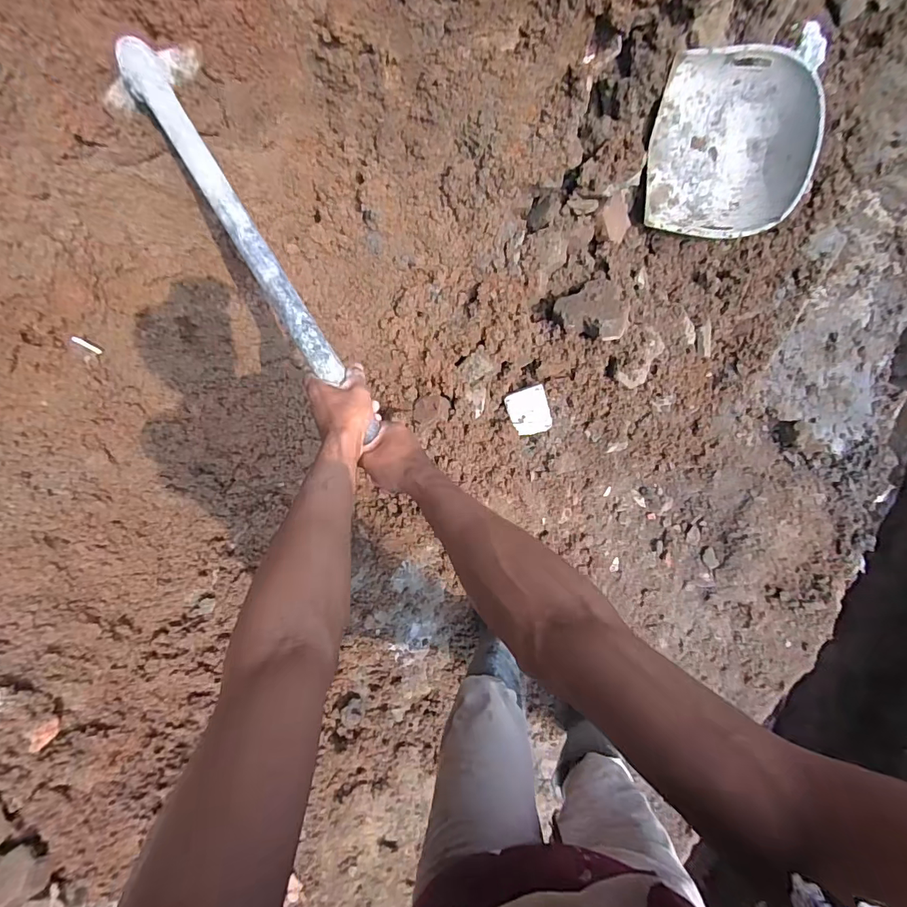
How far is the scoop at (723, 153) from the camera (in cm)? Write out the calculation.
Endpoints: (736, 45), (736, 239)
True size ≈ 45.5 cm
Size in the image = 239 − 45 = 194 px
Focal length ≈ 470 px
Depth = focal length × true size ÷ size in the image = 470 × 45.5 ÷ 194 = 110.2 cm
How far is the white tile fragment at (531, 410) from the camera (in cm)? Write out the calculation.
Endpoints: (522, 389), (535, 434)
True size ≈ 11.2 cm
Size in the image = √((535 − 522)² + (434 − 389)²) = 47 px
Depth = focal length × true size ÷ size in the image = 470 × 11.2 ÷ 47 = 112.0 cm
